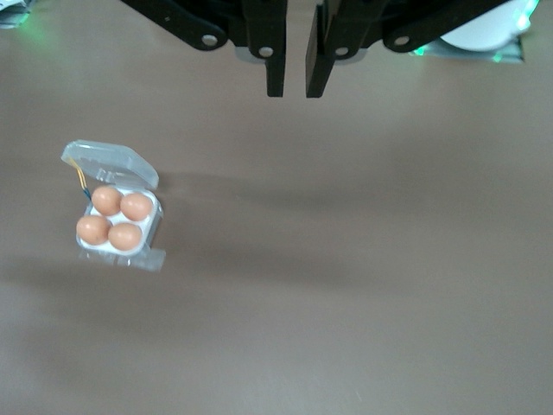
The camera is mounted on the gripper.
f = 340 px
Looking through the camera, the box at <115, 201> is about 0.479 metres away.
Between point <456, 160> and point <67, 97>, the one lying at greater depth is point <67, 97>.
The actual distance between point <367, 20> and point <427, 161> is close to 0.477 metres.
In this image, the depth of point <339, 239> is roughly 0.479 metres.
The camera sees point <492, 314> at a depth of 0.422 metres.
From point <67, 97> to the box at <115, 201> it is 0.304 metres.
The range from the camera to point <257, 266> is 0.471 metres.
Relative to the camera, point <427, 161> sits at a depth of 0.523 metres.
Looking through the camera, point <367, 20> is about 0.096 metres away.
